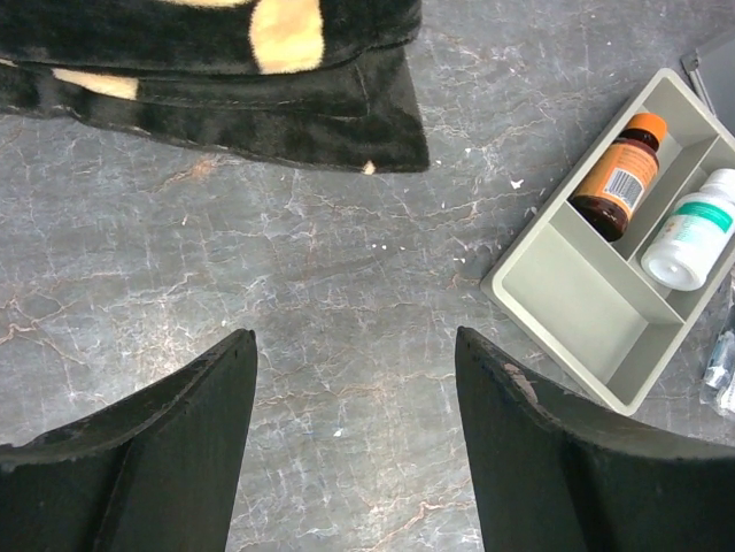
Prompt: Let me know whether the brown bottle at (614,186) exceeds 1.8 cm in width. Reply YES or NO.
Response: YES

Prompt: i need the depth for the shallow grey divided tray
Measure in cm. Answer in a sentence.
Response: The camera is 38.7 cm from the shallow grey divided tray.

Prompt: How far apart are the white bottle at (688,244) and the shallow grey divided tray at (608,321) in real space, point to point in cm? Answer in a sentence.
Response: I get 7.9 cm.

